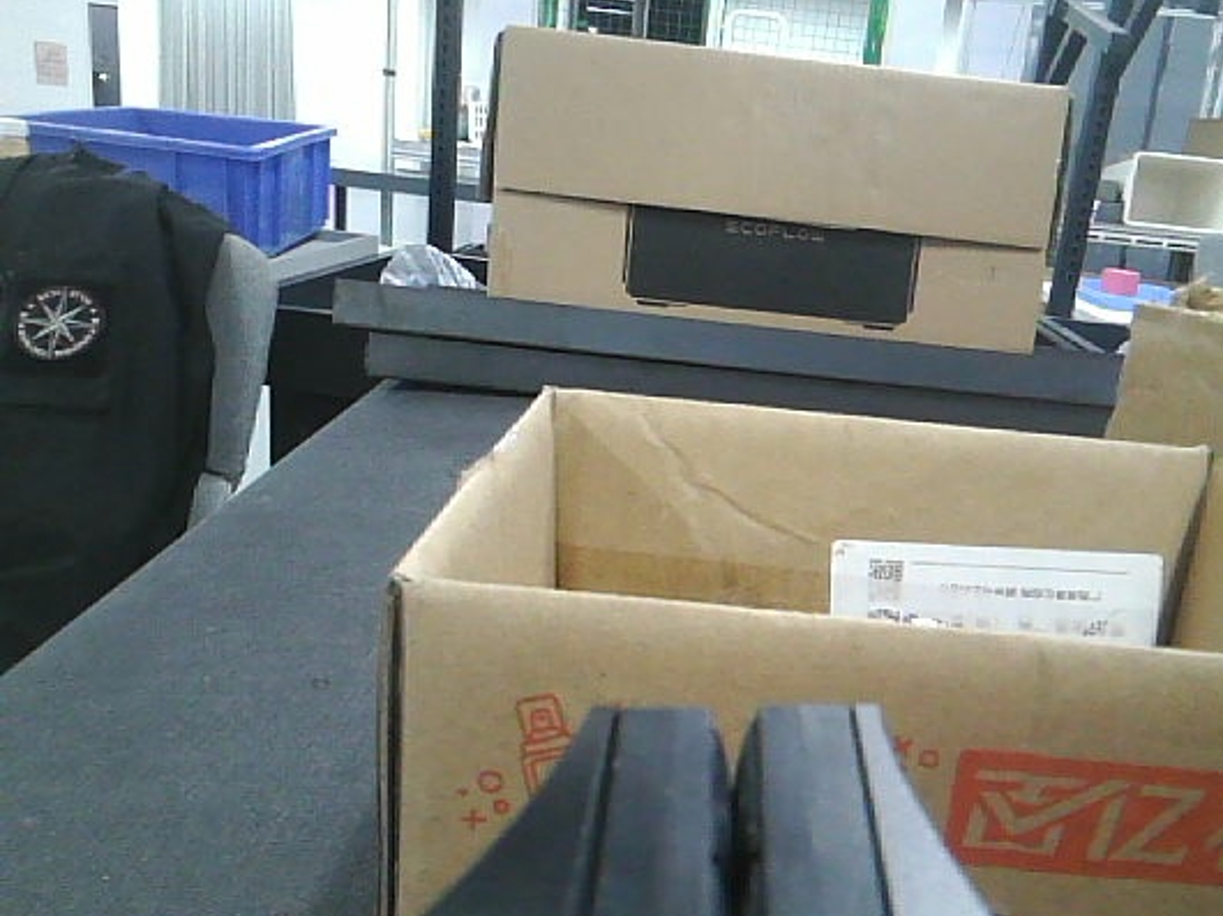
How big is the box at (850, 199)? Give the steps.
Actual span ≈ 48.7 cm
Edges: (490, 159), (1050, 222)
Span in the image = √((1050 − 490)² + (222 − 159)²) = 564 px
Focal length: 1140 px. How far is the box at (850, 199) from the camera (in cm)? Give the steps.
Distance from the camera = focal length × actual span / span in the image = 1140 × 48.7 / 564 = 98.4 cm
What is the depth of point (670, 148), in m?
0.959
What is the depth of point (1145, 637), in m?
0.369
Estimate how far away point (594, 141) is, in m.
0.953
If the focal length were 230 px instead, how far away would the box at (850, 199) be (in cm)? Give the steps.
Distance from the camera = focal length × actual span / span in the image = 230 × 48.7 / 564 = 19.9 cm
